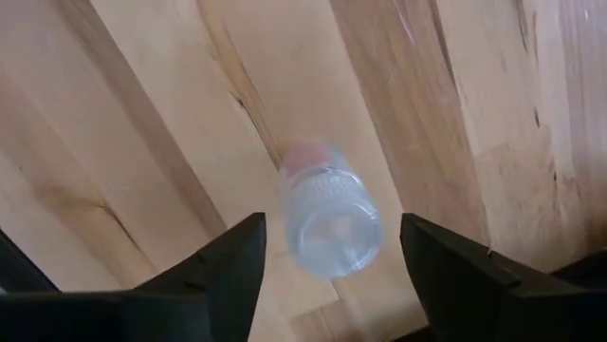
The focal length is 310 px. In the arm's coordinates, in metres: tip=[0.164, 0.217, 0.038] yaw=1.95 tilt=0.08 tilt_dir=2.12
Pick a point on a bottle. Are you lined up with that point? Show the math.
Bottle: pixel (334, 231)
Going straight down, the gripper lands at: (338, 224)
Offset right in the image ~ -0.003 m
Offset up in the image ~ 0.006 m (as if seen from straight overhead; perspective puts the point's pixel below the landing spot)
Image right, in the arm's axes = (cos(yaw), sin(yaw)) = (cos(1.95), sin(1.95)) = (-0.370, 0.929)
Image up, in the arm's axes = (-sin(yaw), cos(yaw)) = (-0.929, -0.370)
Move = offset right * image right + offset up * image up = -0.003 * (-0.370, 0.929) + 0.006 * (-0.929, -0.370) = (-0.004, -0.005) m
New position = tip + move = (0.164, 0.217) + (-0.004, -0.005) = (0.160, 0.212) m
Distance to move = sqrt((-0.004)**2 + (-0.005)**2) = 0.006 m
Lined up (within 0.02 m)? 0.006 < 0.02, so yes
